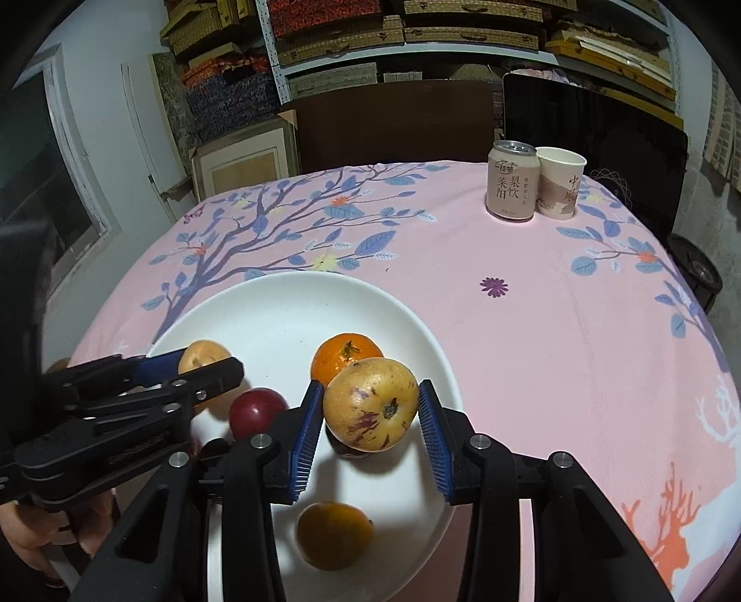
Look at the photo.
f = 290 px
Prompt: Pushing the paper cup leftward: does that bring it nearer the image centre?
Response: Yes.

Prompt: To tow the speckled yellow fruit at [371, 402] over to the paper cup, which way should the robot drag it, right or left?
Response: Right.

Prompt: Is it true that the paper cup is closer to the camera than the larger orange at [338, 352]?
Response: No.

